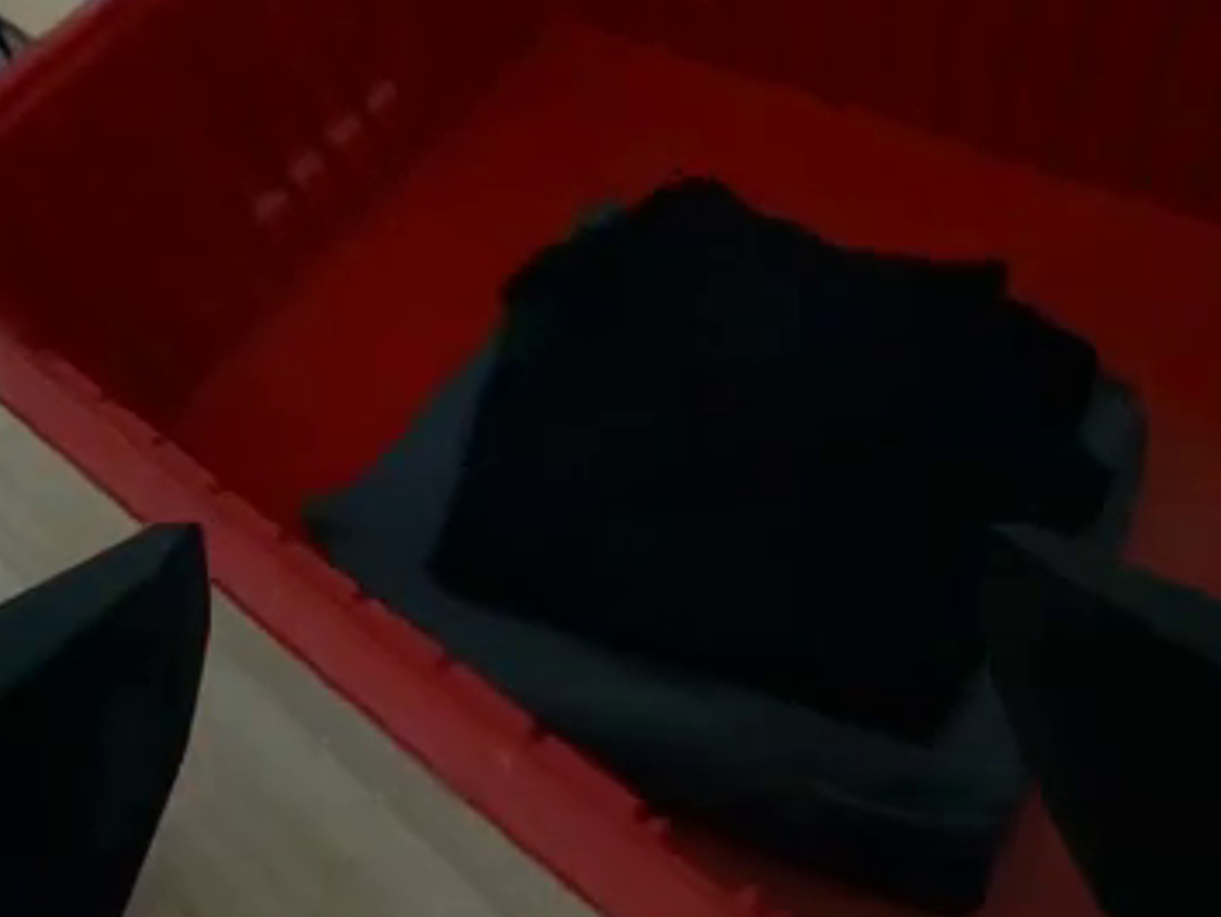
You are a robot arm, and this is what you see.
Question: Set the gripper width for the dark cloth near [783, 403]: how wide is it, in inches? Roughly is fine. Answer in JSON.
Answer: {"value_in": 9}

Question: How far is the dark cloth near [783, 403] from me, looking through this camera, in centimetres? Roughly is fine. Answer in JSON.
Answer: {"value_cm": 46}

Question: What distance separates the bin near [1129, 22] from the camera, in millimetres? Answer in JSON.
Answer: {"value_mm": 471}

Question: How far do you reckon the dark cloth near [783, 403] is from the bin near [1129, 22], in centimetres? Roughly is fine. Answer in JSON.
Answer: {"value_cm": 22}

